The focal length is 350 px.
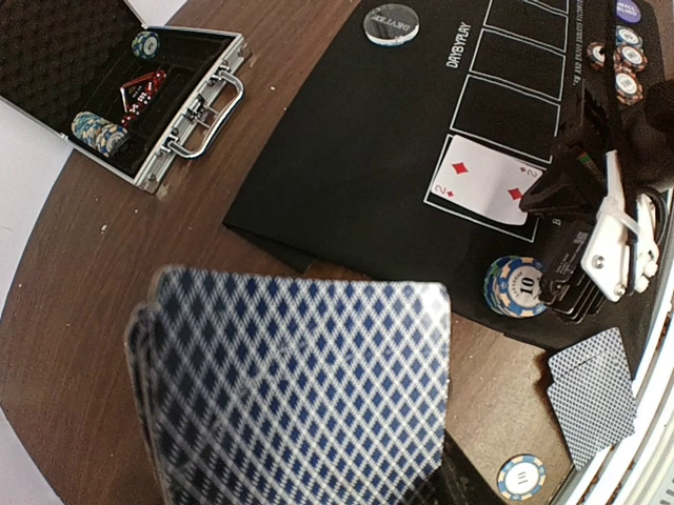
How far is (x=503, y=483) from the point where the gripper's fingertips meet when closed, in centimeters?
21.3

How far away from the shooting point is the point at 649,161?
140 mm

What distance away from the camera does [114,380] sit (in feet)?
0.997

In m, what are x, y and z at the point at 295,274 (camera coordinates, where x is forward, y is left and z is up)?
(0.291, 0.043, -0.009)

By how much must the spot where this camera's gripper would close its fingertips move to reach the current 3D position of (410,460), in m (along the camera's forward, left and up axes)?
(-0.028, -0.012, 0.011)

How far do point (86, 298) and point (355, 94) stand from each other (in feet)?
1.214

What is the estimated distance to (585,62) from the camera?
280 millimetres

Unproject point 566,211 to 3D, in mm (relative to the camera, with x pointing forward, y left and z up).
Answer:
(213, -152, 35)

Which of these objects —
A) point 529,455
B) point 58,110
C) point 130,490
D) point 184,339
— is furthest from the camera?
point 58,110

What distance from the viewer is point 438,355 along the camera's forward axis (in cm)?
6.9

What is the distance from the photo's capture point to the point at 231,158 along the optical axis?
0.330 meters

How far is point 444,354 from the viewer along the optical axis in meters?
0.070

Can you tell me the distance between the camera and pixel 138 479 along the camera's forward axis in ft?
0.907

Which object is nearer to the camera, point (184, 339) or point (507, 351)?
point (184, 339)

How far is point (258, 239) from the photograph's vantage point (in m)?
0.295

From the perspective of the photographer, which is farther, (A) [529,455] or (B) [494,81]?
(B) [494,81]

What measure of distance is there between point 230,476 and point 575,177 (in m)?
0.218

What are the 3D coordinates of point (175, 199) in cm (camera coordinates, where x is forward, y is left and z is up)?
(33.3, 17.7, 6.5)

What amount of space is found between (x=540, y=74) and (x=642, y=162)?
0.650 ft

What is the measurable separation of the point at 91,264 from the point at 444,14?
1.633 feet

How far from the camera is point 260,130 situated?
1.083ft

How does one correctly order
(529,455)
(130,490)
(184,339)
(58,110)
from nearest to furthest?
(184,339) → (529,455) → (130,490) → (58,110)

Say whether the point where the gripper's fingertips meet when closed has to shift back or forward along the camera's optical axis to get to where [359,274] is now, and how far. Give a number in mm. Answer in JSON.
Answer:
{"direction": "forward", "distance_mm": 186}

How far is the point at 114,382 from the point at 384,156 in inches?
13.88

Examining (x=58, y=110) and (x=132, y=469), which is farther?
(x=58, y=110)

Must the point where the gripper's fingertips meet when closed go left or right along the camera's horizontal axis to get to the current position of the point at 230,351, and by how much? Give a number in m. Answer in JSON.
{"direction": "left", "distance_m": 0.019}
